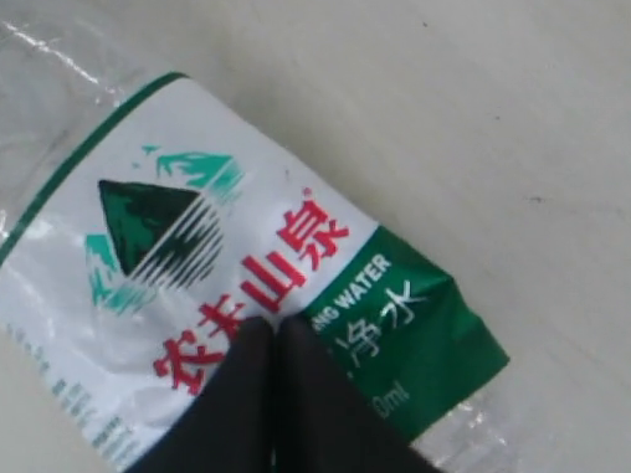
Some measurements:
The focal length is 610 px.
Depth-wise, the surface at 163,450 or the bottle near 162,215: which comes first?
the surface at 163,450
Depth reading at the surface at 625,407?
~12.8cm
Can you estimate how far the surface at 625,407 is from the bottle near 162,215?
~9.9cm
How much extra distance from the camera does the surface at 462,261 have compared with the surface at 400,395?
~2.3cm
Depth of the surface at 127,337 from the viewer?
~11.7cm
